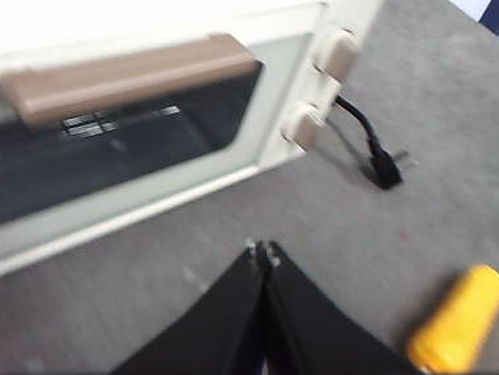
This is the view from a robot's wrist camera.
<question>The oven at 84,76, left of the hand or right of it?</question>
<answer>left</answer>
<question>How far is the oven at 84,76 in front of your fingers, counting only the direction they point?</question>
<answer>approx. 0.178 metres</answer>
